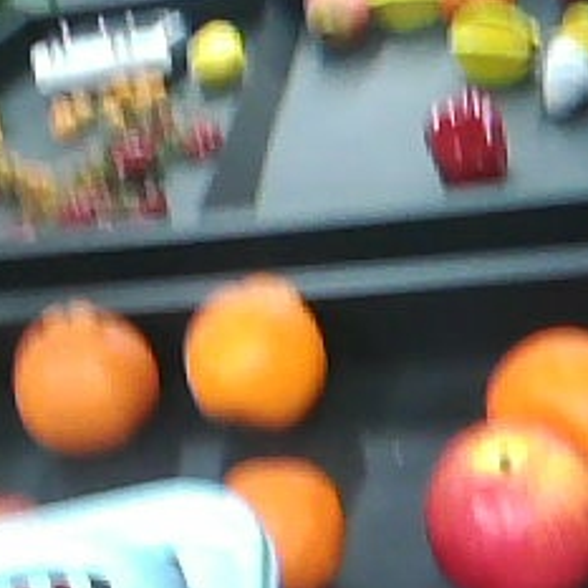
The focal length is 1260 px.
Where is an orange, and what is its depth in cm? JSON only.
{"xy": [574, 382], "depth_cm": 69.2}
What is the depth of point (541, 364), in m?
0.708
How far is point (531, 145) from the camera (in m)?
1.160
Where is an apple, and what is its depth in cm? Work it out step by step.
Location: (518, 508)
Edge pixels: (447, 449), (582, 585)
Apparent size = √((582 - 447)² + (585 - 449)²) = 192 px
Physical size ≈ 9.9 cm
Distance = focal length · physical size / apparent size = 1260 · 9.9 / 192 = 65.0 cm
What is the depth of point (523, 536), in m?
0.622
